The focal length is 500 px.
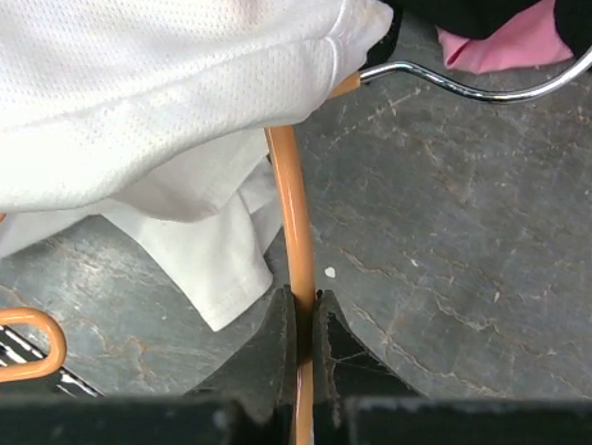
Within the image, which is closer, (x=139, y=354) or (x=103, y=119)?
(x=103, y=119)

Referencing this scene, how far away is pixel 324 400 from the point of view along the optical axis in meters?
0.072

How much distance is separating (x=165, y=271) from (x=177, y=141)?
222mm

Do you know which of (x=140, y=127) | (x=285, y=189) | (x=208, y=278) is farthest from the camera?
(x=208, y=278)

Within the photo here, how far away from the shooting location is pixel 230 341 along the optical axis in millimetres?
319

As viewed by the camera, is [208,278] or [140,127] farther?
[208,278]

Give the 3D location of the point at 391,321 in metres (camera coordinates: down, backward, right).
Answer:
(0.064, -0.322, 0.062)

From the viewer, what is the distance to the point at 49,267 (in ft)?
1.048

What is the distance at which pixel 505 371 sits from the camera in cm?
32.1

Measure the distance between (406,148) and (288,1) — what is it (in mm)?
232

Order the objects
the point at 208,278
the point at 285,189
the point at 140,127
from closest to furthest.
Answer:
1. the point at 140,127
2. the point at 285,189
3. the point at 208,278

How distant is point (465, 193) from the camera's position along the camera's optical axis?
0.327 meters

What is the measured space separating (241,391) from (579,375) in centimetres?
32.5

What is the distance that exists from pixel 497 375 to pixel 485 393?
0.015 m

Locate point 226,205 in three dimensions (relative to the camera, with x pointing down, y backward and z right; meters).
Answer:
(-0.010, -0.298, -0.041)

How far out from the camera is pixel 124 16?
4.25 inches

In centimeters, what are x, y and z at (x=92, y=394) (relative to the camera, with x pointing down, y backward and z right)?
(10.9, -31.5, -12.9)

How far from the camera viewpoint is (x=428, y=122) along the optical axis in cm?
32.9

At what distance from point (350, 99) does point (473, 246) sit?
12.6 centimetres

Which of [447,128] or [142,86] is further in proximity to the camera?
[447,128]

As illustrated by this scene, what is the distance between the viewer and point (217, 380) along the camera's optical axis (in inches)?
3.28

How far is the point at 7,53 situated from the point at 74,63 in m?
0.014

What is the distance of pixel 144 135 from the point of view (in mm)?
101
